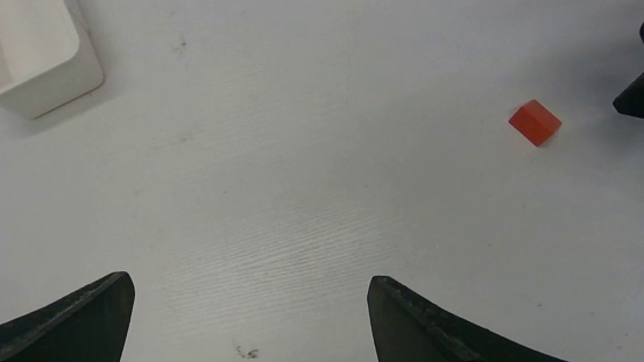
How far is it from the fingertips to the white tray @ x=23, y=49 (centimeters)? Round it.
40 centimeters

